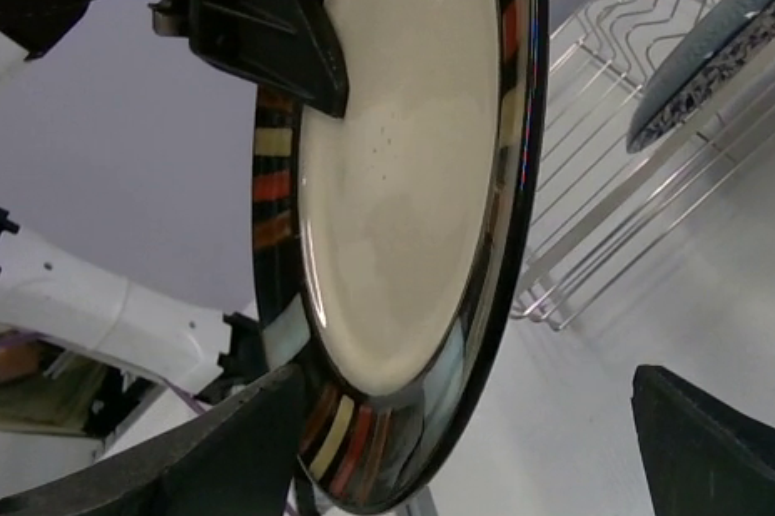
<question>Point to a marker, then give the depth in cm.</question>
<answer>I don't see any marker in this image.</answer>
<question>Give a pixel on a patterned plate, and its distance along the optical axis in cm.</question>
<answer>(x=759, y=19), 34.9 cm</answer>
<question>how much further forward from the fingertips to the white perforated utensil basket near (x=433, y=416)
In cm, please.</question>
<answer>I can't tell, because I don't see any white perforated utensil basket.</answer>
